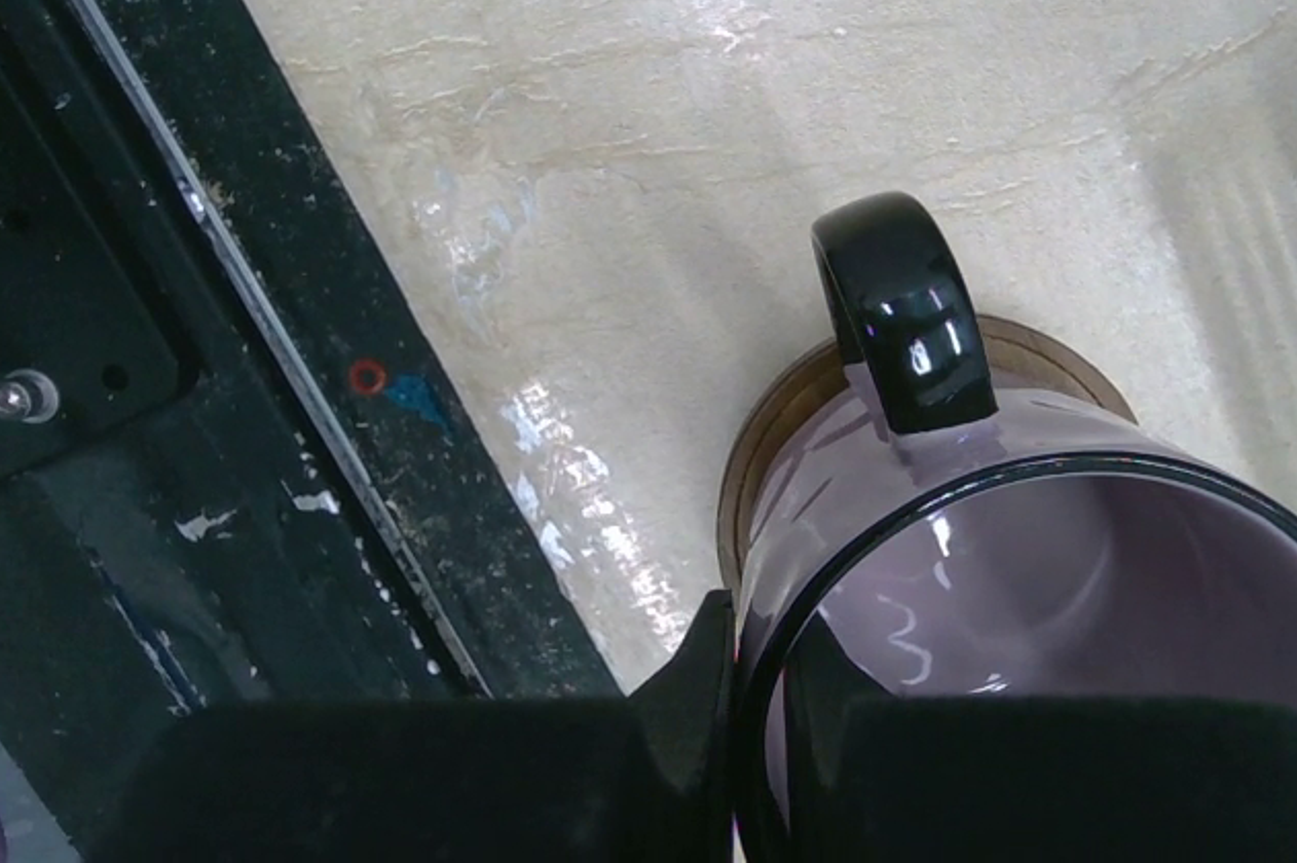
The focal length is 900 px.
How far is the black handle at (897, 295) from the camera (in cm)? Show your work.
Real size ≈ 3.2 cm
Opposite edges: (871, 198), (933, 429)
Size in pixels = √((933 - 871)² + (429 - 198)²) = 239 px
Depth = focal length × real size / size in pixels = 900 × 3.2 / 239 = 12.1 cm
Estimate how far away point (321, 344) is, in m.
0.235
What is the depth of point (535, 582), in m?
0.245
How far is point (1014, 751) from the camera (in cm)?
3.3
